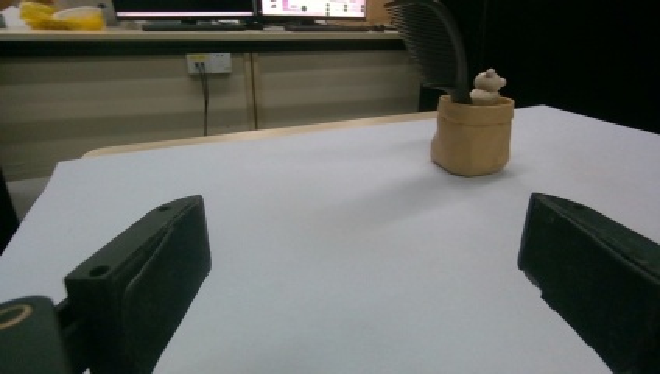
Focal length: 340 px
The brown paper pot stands 7.2 cm high.
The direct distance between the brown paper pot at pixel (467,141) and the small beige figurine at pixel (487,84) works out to 7.4 cm.
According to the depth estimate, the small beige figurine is 36.8 cm from the camera.
